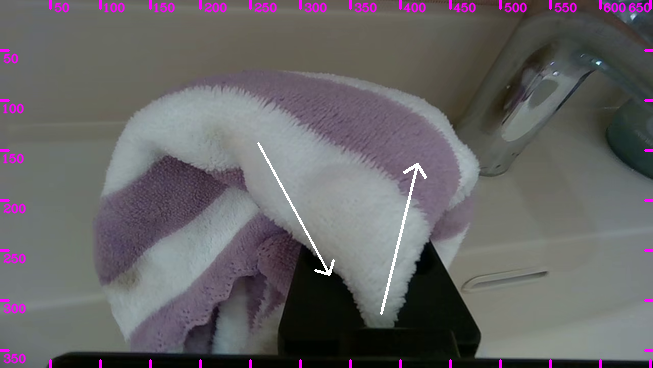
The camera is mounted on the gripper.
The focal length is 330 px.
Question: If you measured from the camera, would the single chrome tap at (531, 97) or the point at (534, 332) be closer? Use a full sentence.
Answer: Between the point at (534, 332) and the single chrome tap at (531, 97), the nearer to the camera turns out to be the single chrome tap at (531, 97).

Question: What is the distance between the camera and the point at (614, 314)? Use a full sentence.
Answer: The camera is separated from the point at (614, 314) by 277 mm.

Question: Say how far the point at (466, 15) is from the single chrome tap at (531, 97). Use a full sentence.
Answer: The estimated distance from the single chrome tap at (531, 97) to the point at (466, 15) is 75 mm.

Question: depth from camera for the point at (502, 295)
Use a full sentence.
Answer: Measured from the camera, the point at (502, 295) is 235 mm away.

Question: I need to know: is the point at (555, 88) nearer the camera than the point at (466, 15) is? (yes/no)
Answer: Yes

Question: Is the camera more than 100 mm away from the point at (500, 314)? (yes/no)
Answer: Yes

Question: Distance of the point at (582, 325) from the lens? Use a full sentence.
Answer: The point at (582, 325) has a depth from the camera of 275 mm.

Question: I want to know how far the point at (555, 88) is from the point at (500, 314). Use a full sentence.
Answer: Between the point at (555, 88) and the point at (500, 314), the distance is 163 mm.

